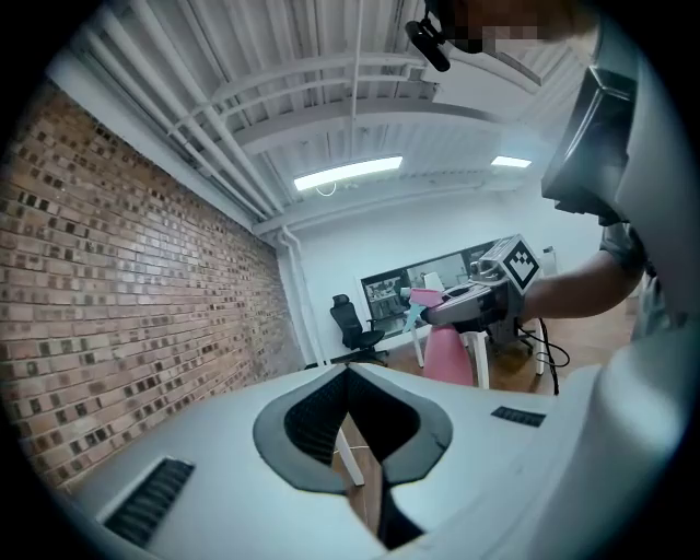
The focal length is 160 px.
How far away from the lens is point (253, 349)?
1473 mm

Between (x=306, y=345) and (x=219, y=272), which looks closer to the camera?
(x=219, y=272)

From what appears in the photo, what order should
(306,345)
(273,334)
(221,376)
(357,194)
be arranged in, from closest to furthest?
1. (221,376)
2. (273,334)
3. (357,194)
4. (306,345)

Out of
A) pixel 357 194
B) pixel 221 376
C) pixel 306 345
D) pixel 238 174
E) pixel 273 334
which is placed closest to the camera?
pixel 221 376

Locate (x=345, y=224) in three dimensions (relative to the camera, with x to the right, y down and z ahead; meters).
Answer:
(-0.108, -0.971, 2.959)

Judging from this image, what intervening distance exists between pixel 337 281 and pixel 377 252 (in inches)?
35.76

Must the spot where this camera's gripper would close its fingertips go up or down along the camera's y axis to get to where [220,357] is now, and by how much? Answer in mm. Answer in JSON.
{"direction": "down", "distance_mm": 563}

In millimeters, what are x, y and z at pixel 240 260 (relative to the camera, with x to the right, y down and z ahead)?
(-1268, -189, 1681)

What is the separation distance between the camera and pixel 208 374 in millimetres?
828

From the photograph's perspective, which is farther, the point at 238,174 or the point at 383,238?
the point at 383,238

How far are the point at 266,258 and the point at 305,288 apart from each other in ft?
2.600

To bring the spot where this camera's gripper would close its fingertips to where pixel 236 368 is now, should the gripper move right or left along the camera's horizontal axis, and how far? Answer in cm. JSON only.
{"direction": "left", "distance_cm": 98.0}

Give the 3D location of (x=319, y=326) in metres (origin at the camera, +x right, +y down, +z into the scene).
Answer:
(-0.525, 0.834, 2.706)

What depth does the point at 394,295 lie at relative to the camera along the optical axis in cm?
297.7

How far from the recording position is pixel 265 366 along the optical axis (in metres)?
1.560

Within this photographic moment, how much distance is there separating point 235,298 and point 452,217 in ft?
13.084

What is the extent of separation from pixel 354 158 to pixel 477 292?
2421 mm

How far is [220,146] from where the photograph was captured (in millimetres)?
995

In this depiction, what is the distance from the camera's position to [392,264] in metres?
2.966

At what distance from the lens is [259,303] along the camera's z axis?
190.4cm

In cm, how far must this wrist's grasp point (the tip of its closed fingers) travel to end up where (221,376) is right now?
145.6

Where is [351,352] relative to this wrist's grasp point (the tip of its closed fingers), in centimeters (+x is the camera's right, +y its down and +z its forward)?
(0.4, 125.5, 260.2)

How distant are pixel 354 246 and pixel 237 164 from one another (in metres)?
2.131

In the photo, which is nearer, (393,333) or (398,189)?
(398,189)

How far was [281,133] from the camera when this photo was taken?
3.705 feet

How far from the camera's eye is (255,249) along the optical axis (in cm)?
213.4

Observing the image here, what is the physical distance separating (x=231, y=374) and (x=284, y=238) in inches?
80.66
